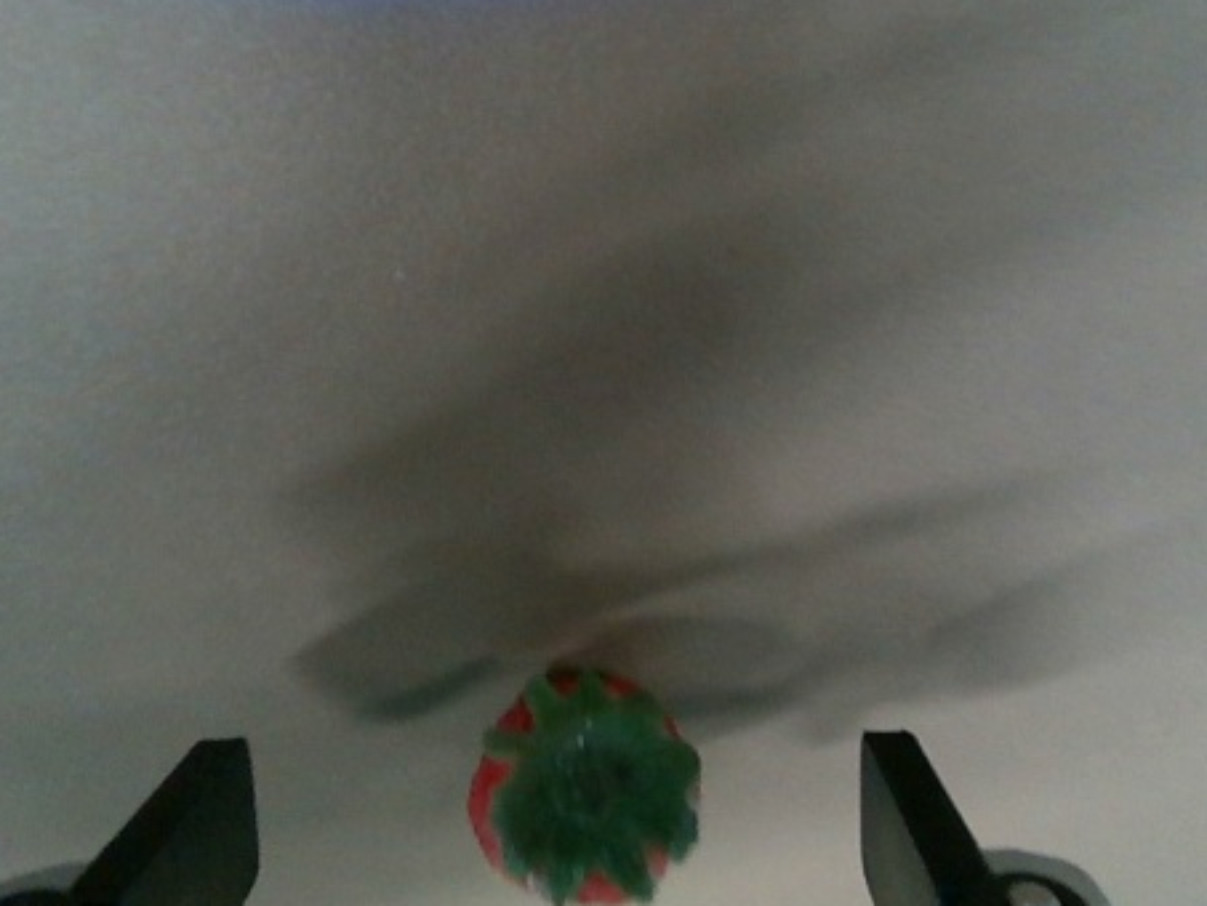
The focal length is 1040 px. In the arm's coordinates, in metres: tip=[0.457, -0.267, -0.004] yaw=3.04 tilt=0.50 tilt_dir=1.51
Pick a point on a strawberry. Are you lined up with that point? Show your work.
Strawberry: pixel (582, 800)
Spot straight below the gripper: (559, 752)
Offset right in the image ~ 0.004 m
Offset up in the image ~ 0.012 m, after correcting for the viewing angle (in raw pixels, the point is below the landing spot)
Image right, in the arm's axes = (cos(yaw), sin(yaw)) = (cos(3.04), sin(3.04)) = (-0.995, 0.101)
Image up, in the arm's axes = (-sin(yaw), cos(yaw)) = (-0.101, -0.995)
Move = offset right * image right + offset up * image up = 0.004 * (-0.995, 0.101) + 0.012 * (-0.101, -0.995) = (-0.005, -0.012) m
Goal = tip + move = (0.457, -0.267) + (-0.005, -0.012) = (0.452, -0.279) m
Length of the move = sqrt((-0.005)**2 + (-0.012)**2) = 0.013 m
Lined up (within 0.02 m)? 0.013 < 0.02, so yes
